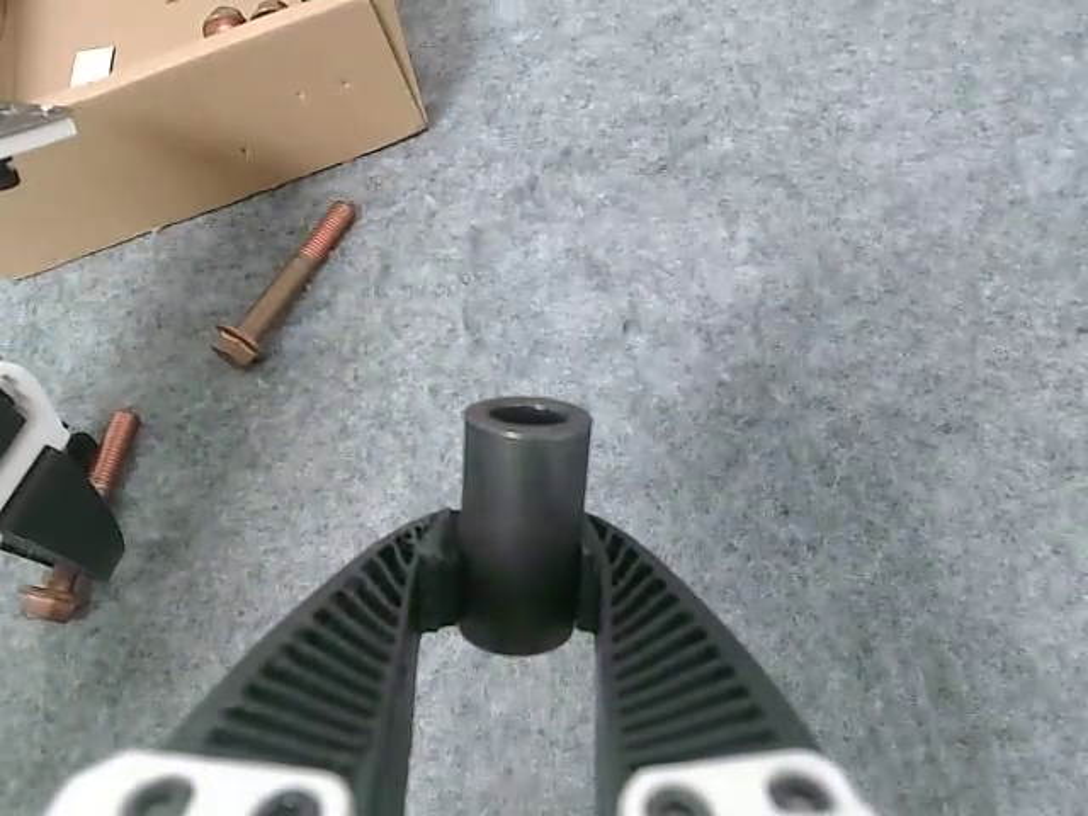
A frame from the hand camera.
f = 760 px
How much jaw opening does the dark sleeve located at 526,502 require? I need it in cm. Answer in JSON. -> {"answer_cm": 2.0}
I need the length of the dark sleeve located at 526,502. I need it in cm. Answer in JSON. -> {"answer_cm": 4.1}
I'd like the distance from the camera to the dark sleeve located at 526,502. I need it in cm. Answer in JSON. -> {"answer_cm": 11.4}
